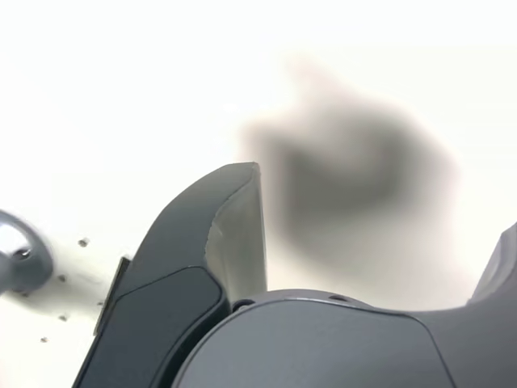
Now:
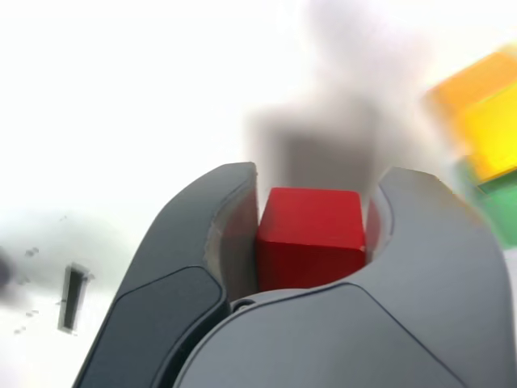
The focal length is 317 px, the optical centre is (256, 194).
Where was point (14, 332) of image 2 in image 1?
[41, 340]
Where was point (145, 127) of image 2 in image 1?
[253, 93]
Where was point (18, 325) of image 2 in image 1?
[47, 330]
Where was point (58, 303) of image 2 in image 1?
[101, 303]
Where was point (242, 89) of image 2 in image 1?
[370, 51]
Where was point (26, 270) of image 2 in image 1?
[74, 263]
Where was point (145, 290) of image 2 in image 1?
on the gripper
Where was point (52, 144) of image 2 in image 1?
[141, 114]
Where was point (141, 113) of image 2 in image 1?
[252, 78]
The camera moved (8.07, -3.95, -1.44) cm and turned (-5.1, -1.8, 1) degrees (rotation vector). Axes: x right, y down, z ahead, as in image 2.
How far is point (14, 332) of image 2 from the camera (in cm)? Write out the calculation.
In image 1: (41, 340)
Lens distortion: small
Corrected for the turn = (41, 340) rotated by (5.1, 1.8, -1) degrees = (65, 308)
Disparity in x = 65 - 14 = 51 px
Pixels from centre = 65 - 256 = -191 px
Depth = (focal length * move right - pixels from centre * move ahead) / disparity = (317 * 8.07 - (-191) * (-1.44)) / 51 = (2558.19 - 275.04) / 51 = 2283.15 / 51 = 44.8 cm
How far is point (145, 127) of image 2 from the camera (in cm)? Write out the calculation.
In image 1: (253, 93)
Lens distortion: small
Corrected for the turn = (253, 93) rotated by (5.1, 1.8, -1) degrees = (261, 61)
Disparity in x = 261 - 145 = 116 px
Pixels from centre = 261 - 256 = 5 px
Depth = (focal length * move right - pixels from centre * move ahead) / disparity = (317 * 8.07 - 5 * (-1.44)) / 116 = (2558.19 - (-7.2)) / 116 = 2565.39 / 116 = 22.1 cm
